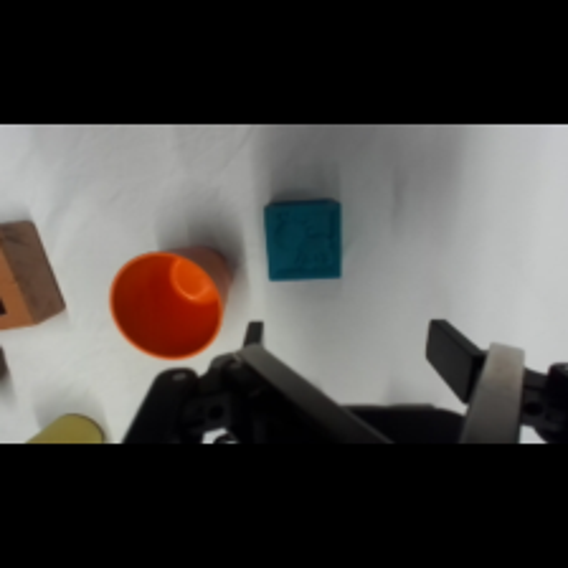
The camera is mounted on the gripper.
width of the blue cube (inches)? Somewhere near 2.1 in.
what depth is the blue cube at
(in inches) 8.6 in, roughly.
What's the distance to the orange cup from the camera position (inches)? Roughly 10.2 in.
